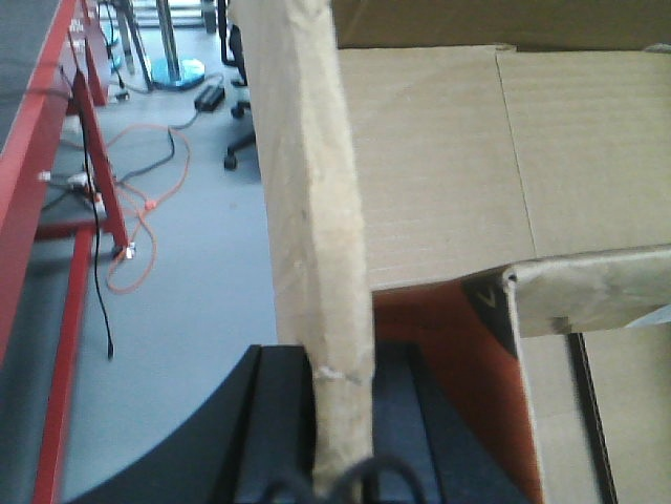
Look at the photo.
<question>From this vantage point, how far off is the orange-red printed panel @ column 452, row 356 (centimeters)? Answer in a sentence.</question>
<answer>In camera coordinates, the orange-red printed panel @ column 452, row 356 has a depth of 17.4 centimeters.</answer>
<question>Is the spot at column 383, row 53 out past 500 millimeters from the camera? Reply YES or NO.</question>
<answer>NO</answer>
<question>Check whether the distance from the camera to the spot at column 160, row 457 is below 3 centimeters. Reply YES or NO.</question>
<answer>NO</answer>
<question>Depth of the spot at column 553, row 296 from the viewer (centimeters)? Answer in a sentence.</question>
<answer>Looking through the camera, the spot at column 553, row 296 is about 17.1 centimeters away.</answer>
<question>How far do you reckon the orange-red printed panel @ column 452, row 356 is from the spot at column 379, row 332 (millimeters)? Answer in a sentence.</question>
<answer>From the orange-red printed panel @ column 452, row 356 to the spot at column 379, row 332 it is 49 millimeters.</answer>
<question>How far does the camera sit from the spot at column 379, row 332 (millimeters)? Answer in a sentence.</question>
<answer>The spot at column 379, row 332 appears at a camera distance of 219 millimeters.</answer>
